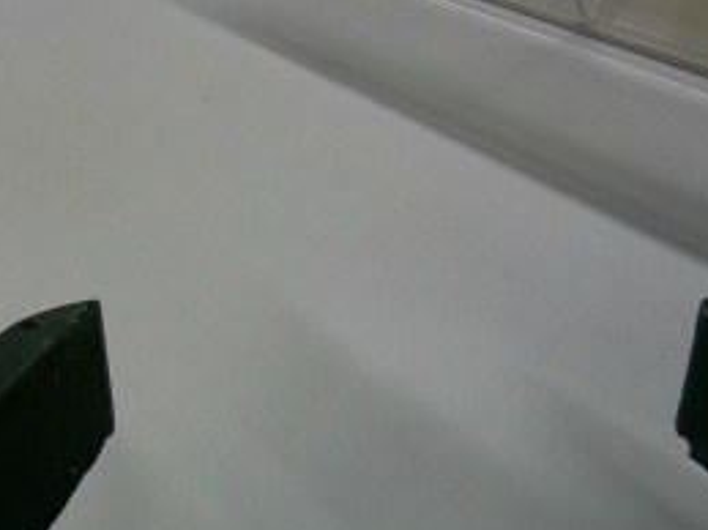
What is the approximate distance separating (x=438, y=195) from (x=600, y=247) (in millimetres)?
43

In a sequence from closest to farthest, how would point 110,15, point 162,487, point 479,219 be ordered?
1. point 162,487
2. point 479,219
3. point 110,15

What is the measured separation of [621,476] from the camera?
0.114 meters

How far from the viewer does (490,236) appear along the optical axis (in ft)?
0.496

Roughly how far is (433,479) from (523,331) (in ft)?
0.129

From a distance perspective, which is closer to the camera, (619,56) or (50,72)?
(619,56)

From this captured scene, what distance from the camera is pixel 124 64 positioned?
21.7cm

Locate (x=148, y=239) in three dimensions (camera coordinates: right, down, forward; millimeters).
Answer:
(-58, -7, 165)

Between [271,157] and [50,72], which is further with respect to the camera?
[50,72]

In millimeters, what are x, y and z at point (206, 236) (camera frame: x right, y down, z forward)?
(-41, -8, 163)

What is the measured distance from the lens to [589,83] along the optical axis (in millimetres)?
178

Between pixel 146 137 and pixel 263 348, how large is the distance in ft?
0.300

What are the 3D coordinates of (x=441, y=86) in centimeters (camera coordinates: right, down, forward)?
(2.7, -5.6, 18.6)

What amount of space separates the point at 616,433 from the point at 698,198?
67mm

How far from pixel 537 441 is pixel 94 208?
0.138 m

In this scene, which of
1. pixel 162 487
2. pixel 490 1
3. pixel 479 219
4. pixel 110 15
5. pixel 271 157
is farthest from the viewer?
pixel 110 15

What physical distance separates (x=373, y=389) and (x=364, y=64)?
11.5 cm

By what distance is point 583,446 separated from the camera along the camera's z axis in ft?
0.388

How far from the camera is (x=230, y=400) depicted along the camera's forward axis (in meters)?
0.134

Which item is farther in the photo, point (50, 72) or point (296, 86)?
point (50, 72)

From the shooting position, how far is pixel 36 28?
24.1cm

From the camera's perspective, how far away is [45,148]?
0.640 ft

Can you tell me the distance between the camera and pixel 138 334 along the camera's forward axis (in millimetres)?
147
